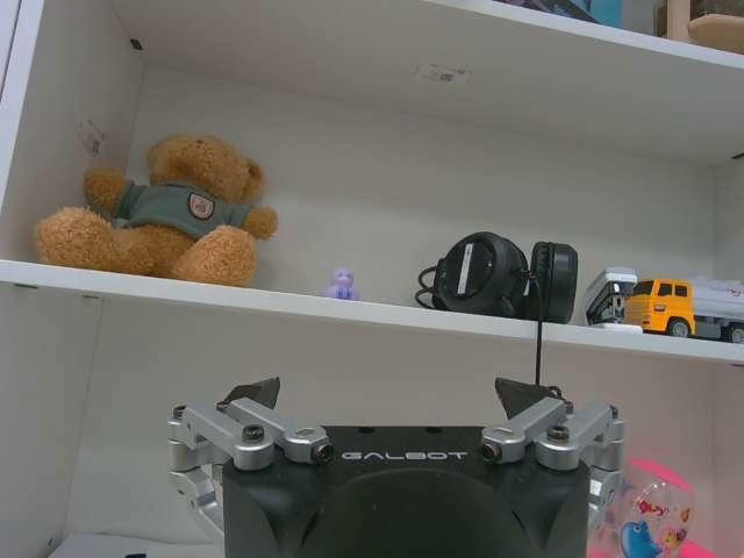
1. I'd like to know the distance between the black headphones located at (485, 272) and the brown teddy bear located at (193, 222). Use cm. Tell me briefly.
I'd say 33.5 centimetres.
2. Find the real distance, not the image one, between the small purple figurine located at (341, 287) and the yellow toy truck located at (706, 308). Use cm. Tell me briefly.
About 50.4 centimetres, straight-line.
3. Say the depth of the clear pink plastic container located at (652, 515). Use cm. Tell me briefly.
Somewhere near 61.0 centimetres.
